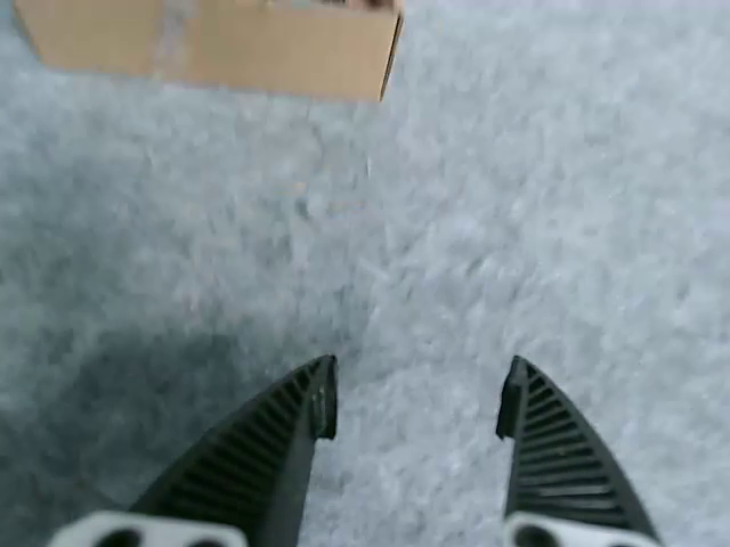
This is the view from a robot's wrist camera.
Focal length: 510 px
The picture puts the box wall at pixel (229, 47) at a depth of two hundred sixteen millimetres.
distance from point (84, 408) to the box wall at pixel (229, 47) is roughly one hundred fifty millimetres
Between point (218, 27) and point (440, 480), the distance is one hundred ninety millimetres.
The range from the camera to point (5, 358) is one hundred sixty-five millimetres.
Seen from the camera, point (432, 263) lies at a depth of two hundred ten millimetres.
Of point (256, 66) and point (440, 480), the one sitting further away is point (256, 66).
